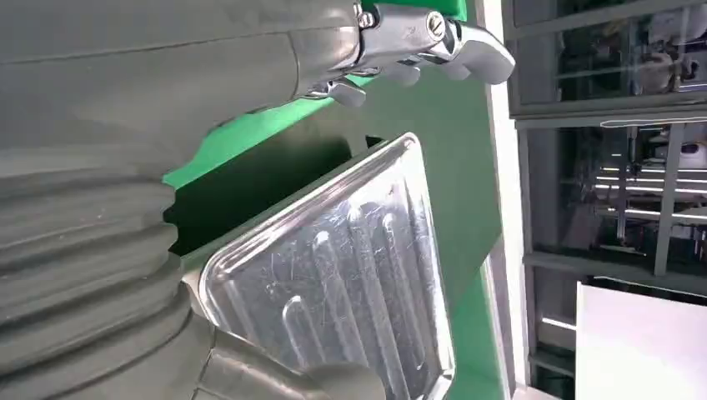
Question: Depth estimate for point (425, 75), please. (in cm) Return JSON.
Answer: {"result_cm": 49.1}

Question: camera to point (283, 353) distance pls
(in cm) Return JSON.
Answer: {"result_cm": 24.4}

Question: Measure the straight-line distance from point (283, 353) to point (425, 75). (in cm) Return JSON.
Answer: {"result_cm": 39.9}

